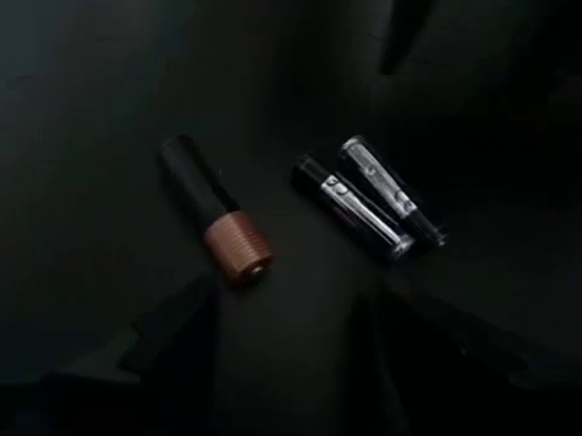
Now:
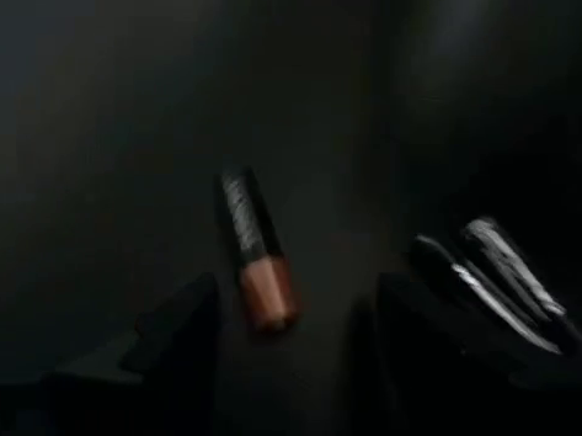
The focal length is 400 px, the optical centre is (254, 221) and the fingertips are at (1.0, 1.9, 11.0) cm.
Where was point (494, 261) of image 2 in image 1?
[368, 177]
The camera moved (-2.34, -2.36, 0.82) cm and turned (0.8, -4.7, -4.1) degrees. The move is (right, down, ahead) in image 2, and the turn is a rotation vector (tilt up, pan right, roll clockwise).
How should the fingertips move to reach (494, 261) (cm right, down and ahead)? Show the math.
In image 1: (368, 177)
Lens distortion: small
With the camera's turn undone = (368, 177) rotated by (-0.8, 4.7, 4.1) degrees = (407, 191)
Parallax in x = 407 − 494 = -87 px
Pixels from centre = 407 − 254 = 153 px
Depth = (focal length × move right − pixels from centre × move ahead) / parallax = (400 × (-2.34) − 153 × 0.82) / (-87) = (-936 − 125.46) / (-87) = -1061.46 / (-87) = 12.2 cm
Right of the camera = (x − centre x) × depth / focal length = (494 − 254) × 12.2 / 400 = 7.3 cm
Down from the camera = (y − centre y) × depth / focal length = (261 − 221) × 12.2 / 400 = 1.2 cm
Offset = (right, down, depth) − fingertips = (7.3, 1.2, 12.2) − (1.0, 1.9, 11.0) = (6.3, -0.7, 1.2) cm
Would the fingertips close on that exact spot? no
